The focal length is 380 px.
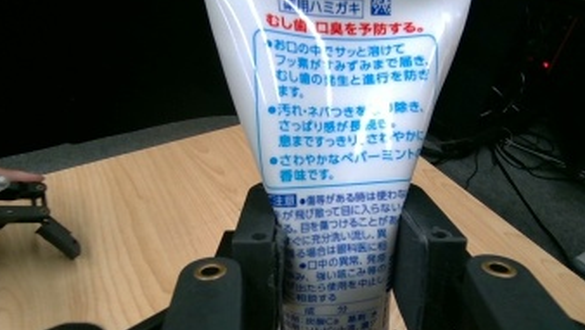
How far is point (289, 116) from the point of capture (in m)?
0.07

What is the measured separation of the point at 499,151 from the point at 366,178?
6.225 ft

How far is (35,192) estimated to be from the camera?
32.7cm

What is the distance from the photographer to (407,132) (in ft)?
0.25

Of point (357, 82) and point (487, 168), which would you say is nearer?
point (357, 82)

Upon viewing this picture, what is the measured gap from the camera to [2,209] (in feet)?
1.00

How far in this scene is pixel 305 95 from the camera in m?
0.07

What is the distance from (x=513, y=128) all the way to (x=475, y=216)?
5.335 ft

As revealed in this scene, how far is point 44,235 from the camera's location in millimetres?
328

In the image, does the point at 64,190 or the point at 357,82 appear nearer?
the point at 357,82

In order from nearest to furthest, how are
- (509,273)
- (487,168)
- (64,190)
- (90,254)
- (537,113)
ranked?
(509,273) → (90,254) → (64,190) → (487,168) → (537,113)

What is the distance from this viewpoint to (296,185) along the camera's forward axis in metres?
0.08

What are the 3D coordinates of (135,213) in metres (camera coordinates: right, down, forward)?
(-0.161, 0.050, 0.390)

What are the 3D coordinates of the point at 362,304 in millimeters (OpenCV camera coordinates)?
(16, 32, 85)

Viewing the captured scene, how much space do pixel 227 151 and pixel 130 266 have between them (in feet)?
0.62

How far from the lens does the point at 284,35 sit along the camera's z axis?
0.230 ft

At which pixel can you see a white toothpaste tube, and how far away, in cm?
(338, 104), 7.4 cm

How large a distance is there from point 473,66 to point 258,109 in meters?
1.70
